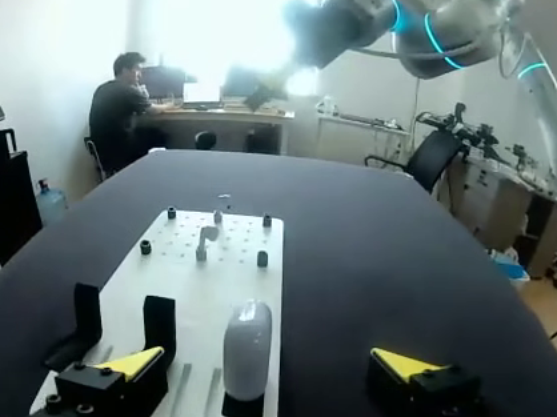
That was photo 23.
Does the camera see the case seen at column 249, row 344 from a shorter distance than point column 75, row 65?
yep
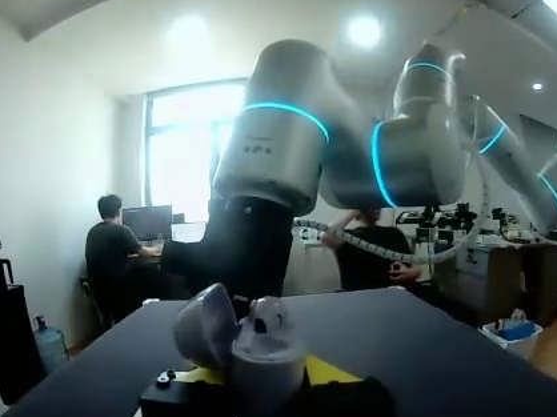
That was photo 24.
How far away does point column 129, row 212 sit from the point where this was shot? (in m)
2.422 m
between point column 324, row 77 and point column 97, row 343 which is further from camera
point column 97, row 343
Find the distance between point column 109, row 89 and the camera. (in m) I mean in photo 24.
2.489 m
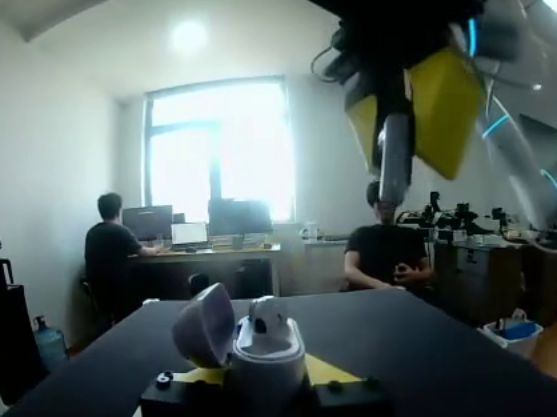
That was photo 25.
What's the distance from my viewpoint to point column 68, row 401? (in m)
0.199 m
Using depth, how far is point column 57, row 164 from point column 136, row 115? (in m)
1.273 m
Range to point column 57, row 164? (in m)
1.794 m
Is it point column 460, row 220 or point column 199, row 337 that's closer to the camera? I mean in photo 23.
point column 199, row 337
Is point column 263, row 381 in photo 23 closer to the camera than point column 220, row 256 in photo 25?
yep
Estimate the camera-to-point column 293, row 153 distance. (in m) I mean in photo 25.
2.766 m
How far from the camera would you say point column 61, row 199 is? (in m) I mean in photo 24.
1.837 m
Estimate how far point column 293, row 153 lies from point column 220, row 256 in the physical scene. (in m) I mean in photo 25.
1.329 m
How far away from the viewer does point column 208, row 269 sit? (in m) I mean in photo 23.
0.249 m
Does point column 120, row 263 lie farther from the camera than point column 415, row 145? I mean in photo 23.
nope
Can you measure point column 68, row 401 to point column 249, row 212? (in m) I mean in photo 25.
2.207 m
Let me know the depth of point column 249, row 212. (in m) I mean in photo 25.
2.398 m
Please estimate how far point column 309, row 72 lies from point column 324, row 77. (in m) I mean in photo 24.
0.017 m
